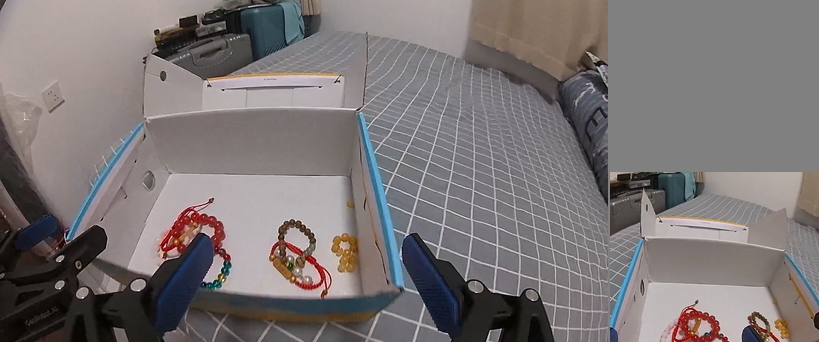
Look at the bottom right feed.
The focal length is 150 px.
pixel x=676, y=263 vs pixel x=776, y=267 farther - pixel x=776, y=267
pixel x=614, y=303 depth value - 11 inches
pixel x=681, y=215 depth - 35 inches
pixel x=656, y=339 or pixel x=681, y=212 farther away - pixel x=681, y=212
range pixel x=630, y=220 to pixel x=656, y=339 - 27 inches
